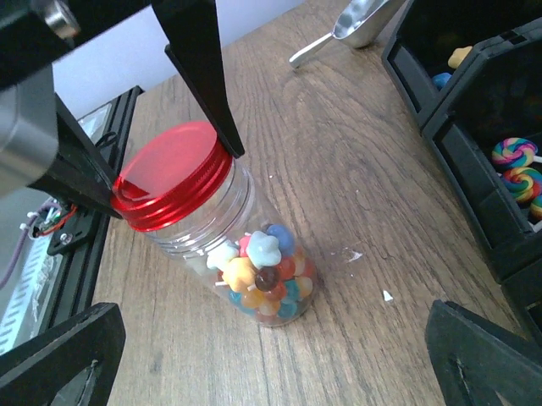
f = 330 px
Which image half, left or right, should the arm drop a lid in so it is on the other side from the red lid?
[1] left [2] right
2
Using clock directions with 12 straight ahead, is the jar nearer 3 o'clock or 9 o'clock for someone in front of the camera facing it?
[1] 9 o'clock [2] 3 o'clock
2
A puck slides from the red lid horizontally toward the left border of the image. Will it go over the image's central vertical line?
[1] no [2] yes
1
